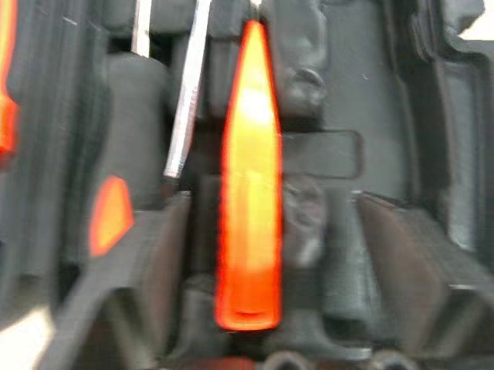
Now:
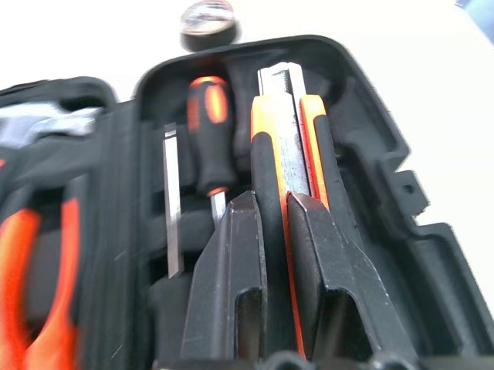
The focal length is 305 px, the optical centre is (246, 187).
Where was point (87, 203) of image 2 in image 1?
out of view
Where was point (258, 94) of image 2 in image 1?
out of view
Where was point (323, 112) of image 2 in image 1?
out of view
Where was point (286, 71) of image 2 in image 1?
out of view
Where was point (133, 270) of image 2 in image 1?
[86, 37]
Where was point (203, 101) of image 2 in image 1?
out of view
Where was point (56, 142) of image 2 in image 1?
out of view
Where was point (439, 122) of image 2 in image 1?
out of view
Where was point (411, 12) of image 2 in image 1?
out of view
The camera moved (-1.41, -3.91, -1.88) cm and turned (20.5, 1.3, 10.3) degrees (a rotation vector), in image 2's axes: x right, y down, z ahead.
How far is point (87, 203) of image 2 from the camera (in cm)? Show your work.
Same point in image 1: out of view, so can't triangulate
Estimated depth: about 15.6 cm
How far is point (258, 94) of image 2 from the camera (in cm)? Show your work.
Same point in image 1: out of view, so can't triangulate
Estimated depth: about 18.2 cm
